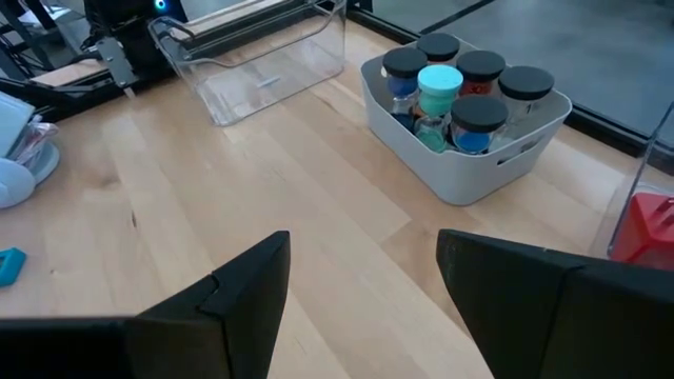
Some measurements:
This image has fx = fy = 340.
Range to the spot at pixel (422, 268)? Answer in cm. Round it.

32

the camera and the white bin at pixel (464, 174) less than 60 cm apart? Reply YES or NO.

YES

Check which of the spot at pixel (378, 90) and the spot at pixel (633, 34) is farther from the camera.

spot at pixel (633, 34)

